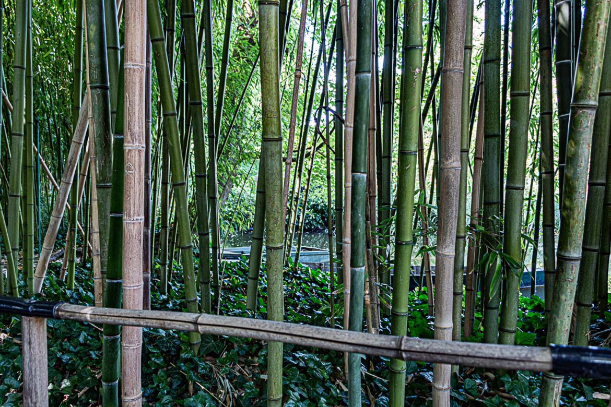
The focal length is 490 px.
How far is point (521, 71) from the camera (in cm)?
231.2
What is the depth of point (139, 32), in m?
1.95
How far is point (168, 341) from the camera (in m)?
3.20
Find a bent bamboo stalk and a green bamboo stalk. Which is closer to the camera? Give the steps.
Bent bamboo stalk: at (322, 336), depth: about 166.5 cm
Green bamboo stalk: at (340, 145), depth: about 315.0 cm
Comparison: 166.5 < 315.0
Closer to the camera: bent bamboo stalk
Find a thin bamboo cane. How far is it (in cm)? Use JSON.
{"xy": [147, 183], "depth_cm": 301.8}
